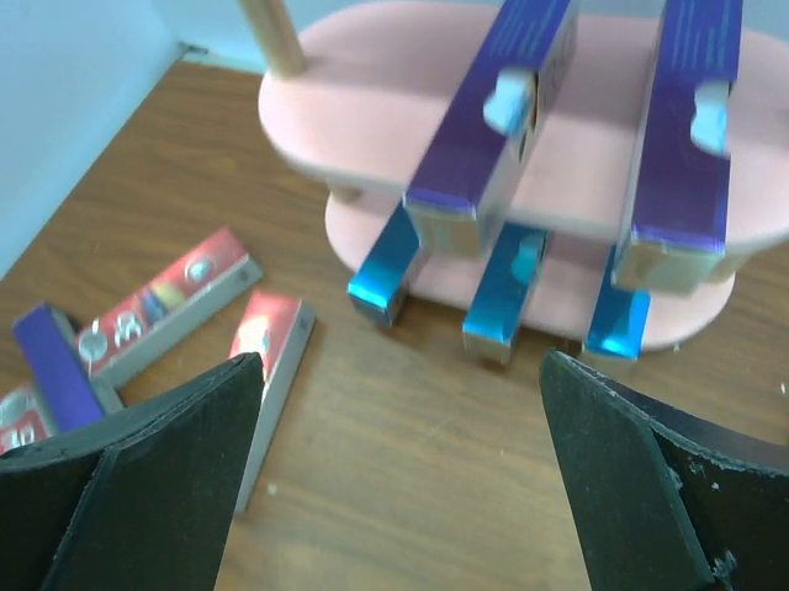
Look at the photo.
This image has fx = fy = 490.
> I need the width of the red carton seen at <138, 331>.
(A) 13.0 centimeters
(B) 6.7 centimeters
(C) 49.0 centimeters
(D) 25.2 centimeters
(B) 6.7 centimeters
> How long is it, the red carton seen at <138, 331>?
(A) 19.5 centimeters
(B) 10.6 centimeters
(A) 19.5 centimeters
> Of the purple carton seen at <672, 237> and the red carton seen at <138, 331>, which lies nearer to the camera?
(A) the red carton
(B) the purple carton
(B) the purple carton
